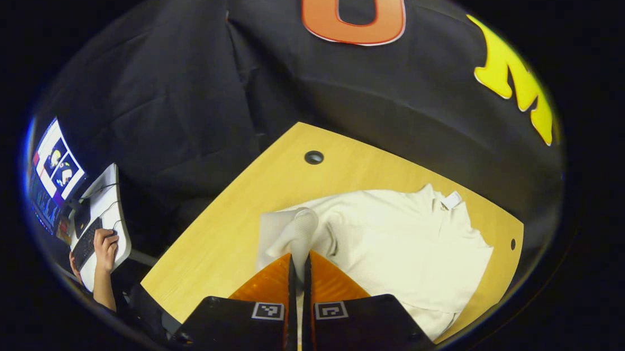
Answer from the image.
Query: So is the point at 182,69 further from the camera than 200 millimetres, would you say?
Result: yes
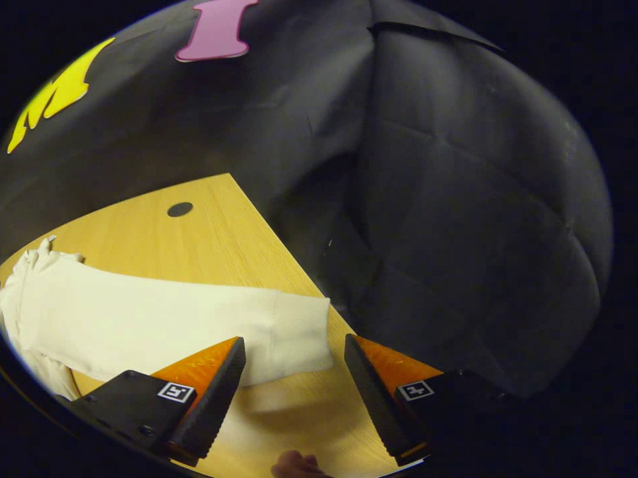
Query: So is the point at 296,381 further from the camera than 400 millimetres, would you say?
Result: no
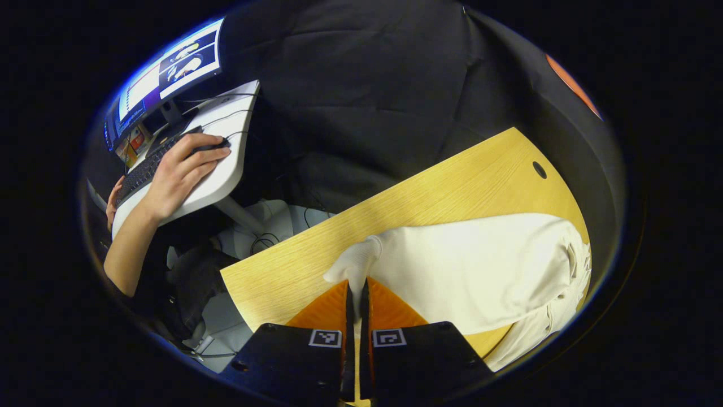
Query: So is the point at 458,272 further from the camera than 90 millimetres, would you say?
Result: yes
